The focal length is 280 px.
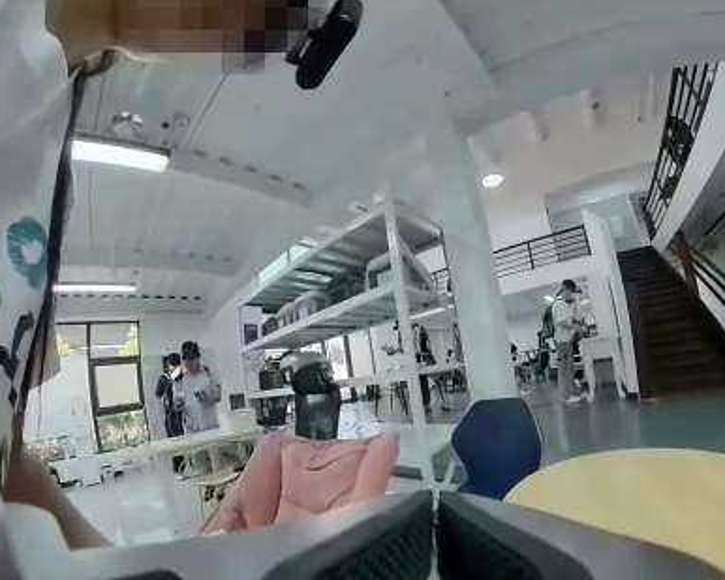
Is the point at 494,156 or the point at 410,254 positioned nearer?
the point at 410,254

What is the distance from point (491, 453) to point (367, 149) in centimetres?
251.6

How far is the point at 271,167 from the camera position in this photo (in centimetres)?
266.8

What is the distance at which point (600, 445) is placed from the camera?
4.174 ft

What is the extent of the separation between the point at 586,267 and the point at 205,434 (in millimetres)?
7613

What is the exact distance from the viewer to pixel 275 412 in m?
3.380

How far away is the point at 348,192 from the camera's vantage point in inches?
104.75

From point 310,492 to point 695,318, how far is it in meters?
4.937

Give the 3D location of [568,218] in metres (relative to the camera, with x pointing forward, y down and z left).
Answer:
(6.291, -2.153, -5.208)

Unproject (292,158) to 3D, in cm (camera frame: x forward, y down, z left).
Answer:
(259.5, -117.6, 65.1)

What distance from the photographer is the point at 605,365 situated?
3.127m

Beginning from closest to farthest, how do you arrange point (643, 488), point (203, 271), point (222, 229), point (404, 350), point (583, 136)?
point (643, 488) → point (404, 350) → point (222, 229) → point (203, 271) → point (583, 136)

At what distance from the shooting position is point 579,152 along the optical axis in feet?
18.847

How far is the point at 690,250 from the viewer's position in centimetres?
282.5

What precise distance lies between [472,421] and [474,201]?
4.398ft

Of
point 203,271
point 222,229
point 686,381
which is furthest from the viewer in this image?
point 203,271

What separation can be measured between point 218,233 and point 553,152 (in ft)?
24.887

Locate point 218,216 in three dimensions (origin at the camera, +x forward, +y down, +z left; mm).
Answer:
(3273, -856, 1632)

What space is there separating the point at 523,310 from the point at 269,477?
7376mm

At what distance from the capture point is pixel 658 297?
10.146ft

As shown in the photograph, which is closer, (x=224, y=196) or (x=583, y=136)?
(x=224, y=196)

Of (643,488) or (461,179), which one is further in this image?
(461,179)

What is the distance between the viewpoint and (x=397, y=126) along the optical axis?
2271 mm
